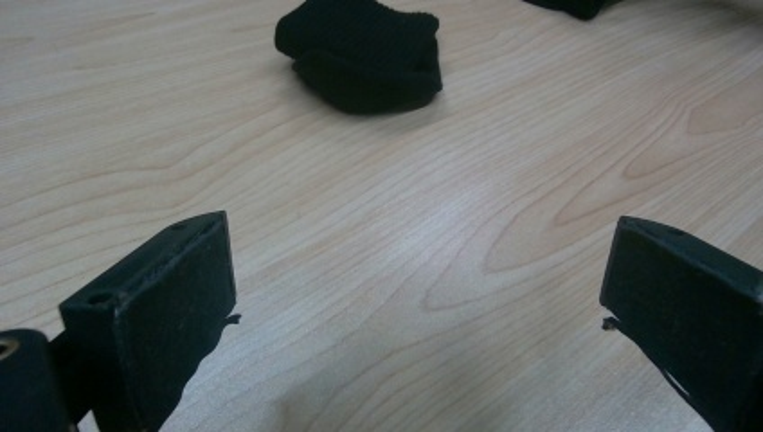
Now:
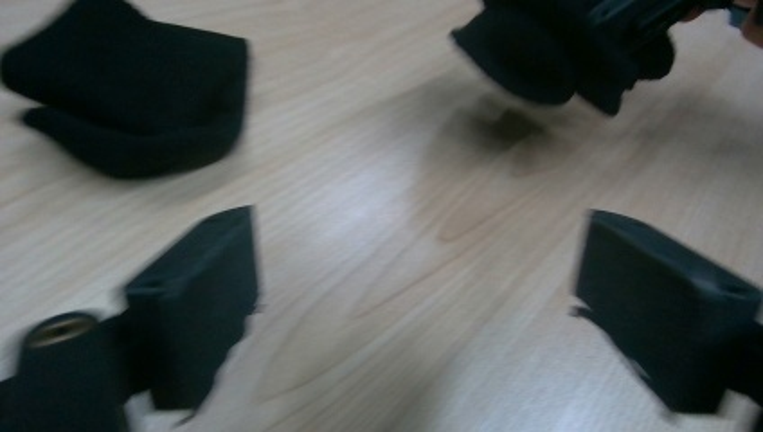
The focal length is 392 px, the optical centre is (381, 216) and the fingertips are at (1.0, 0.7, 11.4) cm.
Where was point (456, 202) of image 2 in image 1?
[636, 150]
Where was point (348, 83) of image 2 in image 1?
[520, 56]
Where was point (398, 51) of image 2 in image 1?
[561, 33]
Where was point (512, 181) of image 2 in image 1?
[689, 137]
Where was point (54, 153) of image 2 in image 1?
[304, 95]
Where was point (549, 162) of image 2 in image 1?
[728, 124]
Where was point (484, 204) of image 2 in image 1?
[664, 153]
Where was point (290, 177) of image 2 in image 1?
[484, 121]
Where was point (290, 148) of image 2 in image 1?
[480, 101]
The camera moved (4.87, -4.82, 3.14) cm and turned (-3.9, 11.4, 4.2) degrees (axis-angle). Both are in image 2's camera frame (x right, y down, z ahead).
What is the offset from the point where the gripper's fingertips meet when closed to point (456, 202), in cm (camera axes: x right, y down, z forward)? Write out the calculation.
Match in image 1: (636, 150)
Lens distortion: small
With the camera's turn undone = (636, 150) rotated by (3.9, -11.4, -4.2) degrees = (534, 116)
Parallax in y = 116 - 202 = -86 px
Pixels from centre = 116 - 216 = -100 px
Depth = (focal length · move down - pixels from centre · move ahead) / parallax = (392 · (-4.82) - (-100) · 3.14) / (-86) = (-1889.44 - (-314)) / (-86) = -1575.44 / (-86) = 18.3 cm
Right of the camera = (x - centre x) · depth / focal length = (456 - 381) · 18.3 / 392 = 3.5 cm
Down from the camera = (y - centre y) · depth / focal length = (202 - 216) · 18.3 / 392 = -0.7 cm
From the fingertips = (right, down, depth) - fingertips = (3.5, -0.7, 18.3) - (1.0, 0.7, 11.4) = (2.5, -1.4, 6.9) cm
Between the fingers? no
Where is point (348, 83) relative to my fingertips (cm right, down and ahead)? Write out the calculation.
Match in image 1: (520, 56)
Lens distortion: small
With the camera's turn undone = (520, 56) rotated by (3.9, -11.4, -4.2) degrees = (427, 25)
Parallax in x = 427 - 348 = 79 px
Pixels from centre = 427 - 381 = 46 px
Depth = (focal length · move right - pixels from centre · move ahead) / parallax = (392 · 4.87 - 46 · 3.14) / 79 = (1909.04 - 144.44) / 79 = 1764.6 / 79 = 22.3 cm
Right of the camera = (x - centre x) · depth / focal length = (348 - 381) · 22.3 / 392 = -1.9 cm
Down from the camera = (y - centre y) · depth / focal length = (83 - 216) · 22.3 / 392 = -7.6 cm
From the fingertips = (right, down, depth) - fingertips = (-1.9, -7.6, 22.3) - (1.0, 0.7, 11.4) = (-2.9, -8.3, 10.9) cm
Between the fingers? no
